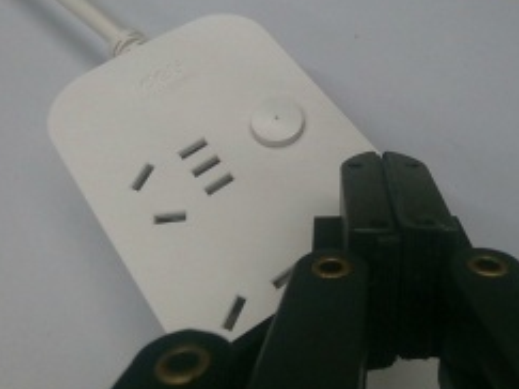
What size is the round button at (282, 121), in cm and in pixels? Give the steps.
Actual span ≈ 1.4 cm
Edges: (250, 121), (304, 121)
Span in the image = 304 - 250 = 54 px
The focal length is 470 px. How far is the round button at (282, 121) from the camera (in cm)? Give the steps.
Distance = focal length × actual span / span in the image = 470 × 1.4 / 54 = 12.2 cm
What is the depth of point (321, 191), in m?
0.117
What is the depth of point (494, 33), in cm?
18.9
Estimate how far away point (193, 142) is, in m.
0.121
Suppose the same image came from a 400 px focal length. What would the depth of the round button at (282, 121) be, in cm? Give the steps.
Distance = focal length × actual span / span in the image = 400 × 1.4 / 54 = 10.4 cm
